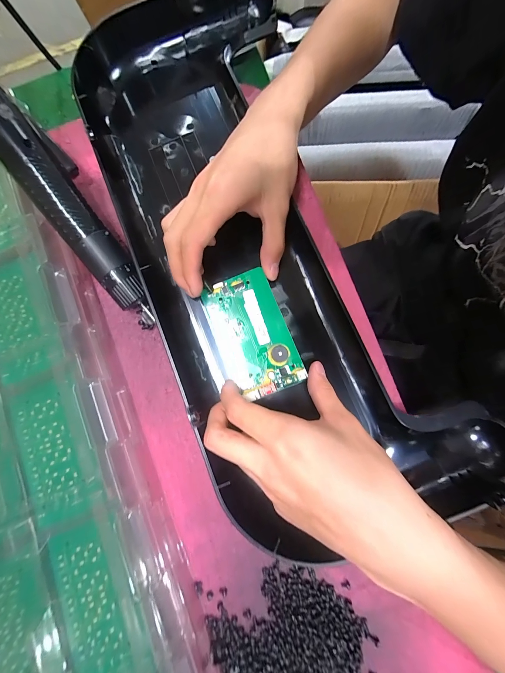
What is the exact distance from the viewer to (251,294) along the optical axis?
0.793ft

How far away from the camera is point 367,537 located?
143mm

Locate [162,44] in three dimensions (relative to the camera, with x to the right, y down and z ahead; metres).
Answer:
(-0.091, -0.296, 0.277)

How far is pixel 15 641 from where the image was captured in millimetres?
201

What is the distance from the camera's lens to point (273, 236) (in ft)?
0.739

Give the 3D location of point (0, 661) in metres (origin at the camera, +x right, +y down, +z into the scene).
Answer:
(-0.183, 0.237, 0.199)

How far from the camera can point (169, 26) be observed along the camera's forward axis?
0.274m

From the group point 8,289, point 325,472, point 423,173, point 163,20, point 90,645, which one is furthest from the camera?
point 423,173

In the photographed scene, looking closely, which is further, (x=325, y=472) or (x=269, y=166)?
(x=269, y=166)

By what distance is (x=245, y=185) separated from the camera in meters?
0.195

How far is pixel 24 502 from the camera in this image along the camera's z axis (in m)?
0.215

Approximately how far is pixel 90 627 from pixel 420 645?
242 millimetres

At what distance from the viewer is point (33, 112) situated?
302 millimetres

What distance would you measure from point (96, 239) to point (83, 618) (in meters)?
0.286

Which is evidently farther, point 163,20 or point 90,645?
point 163,20

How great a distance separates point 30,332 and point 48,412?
2.75 inches

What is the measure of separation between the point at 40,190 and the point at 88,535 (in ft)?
0.878

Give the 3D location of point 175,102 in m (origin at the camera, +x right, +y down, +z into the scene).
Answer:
(-0.079, -0.241, 0.281)

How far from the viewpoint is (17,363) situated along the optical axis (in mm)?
231

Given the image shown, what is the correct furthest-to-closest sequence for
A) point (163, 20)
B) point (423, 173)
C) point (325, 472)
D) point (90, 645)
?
point (423, 173), point (163, 20), point (90, 645), point (325, 472)

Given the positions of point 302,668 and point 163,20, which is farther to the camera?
point 163,20

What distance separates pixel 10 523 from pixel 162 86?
0.429 m

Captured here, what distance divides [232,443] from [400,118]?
0.796 metres
